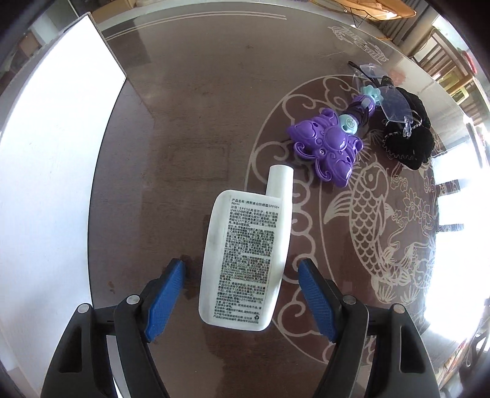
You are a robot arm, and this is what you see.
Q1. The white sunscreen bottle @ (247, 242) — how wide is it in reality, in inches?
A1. 1.9 inches

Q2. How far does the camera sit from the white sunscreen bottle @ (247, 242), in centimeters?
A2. 10.9 centimeters

